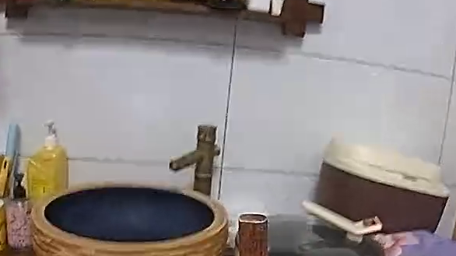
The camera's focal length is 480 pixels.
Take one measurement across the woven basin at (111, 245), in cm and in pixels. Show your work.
Real span ≈ 33.9 cm
Edges: (33, 247), (224, 247)
Apparent span = 224 − 33 = 191 px
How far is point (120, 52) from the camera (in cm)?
104.8
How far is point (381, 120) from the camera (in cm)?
119.5
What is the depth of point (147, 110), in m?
1.097
